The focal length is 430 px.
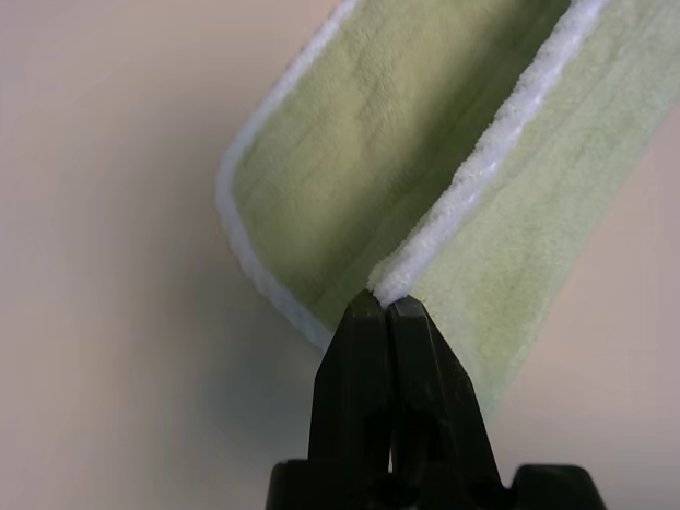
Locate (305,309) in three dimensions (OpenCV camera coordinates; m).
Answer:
(-0.014, 0.022, 0.171)

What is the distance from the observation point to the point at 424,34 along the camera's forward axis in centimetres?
17.5

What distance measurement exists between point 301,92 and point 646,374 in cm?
18.4

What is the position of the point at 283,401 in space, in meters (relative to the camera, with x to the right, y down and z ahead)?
(-0.022, 0.058, 0.171)

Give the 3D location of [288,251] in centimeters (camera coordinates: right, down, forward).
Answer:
(-2.1, -0.1, 17.1)

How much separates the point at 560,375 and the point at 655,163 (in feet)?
0.321

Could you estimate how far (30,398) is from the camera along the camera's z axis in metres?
0.167

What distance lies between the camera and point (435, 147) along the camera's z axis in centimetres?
17.4

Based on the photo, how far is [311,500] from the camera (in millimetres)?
57

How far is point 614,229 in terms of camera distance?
0.180 meters

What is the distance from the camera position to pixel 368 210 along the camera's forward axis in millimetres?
170

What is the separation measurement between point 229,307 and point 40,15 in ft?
0.455

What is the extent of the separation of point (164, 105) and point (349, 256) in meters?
0.095

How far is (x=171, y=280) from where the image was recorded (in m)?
0.171

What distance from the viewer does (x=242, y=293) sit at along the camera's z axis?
17.2 cm

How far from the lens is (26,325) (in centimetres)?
16.8

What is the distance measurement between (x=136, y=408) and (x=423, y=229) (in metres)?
0.134

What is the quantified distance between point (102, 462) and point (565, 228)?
0.640ft
